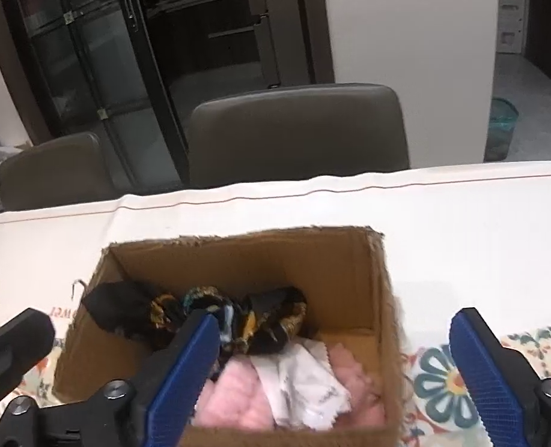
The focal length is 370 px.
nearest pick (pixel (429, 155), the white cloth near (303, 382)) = white cloth near (303, 382)
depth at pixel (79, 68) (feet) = 4.8
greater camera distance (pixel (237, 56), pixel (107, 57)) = pixel (237, 56)
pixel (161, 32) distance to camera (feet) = 10.0
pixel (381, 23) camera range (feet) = 3.5
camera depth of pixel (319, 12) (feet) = 3.6
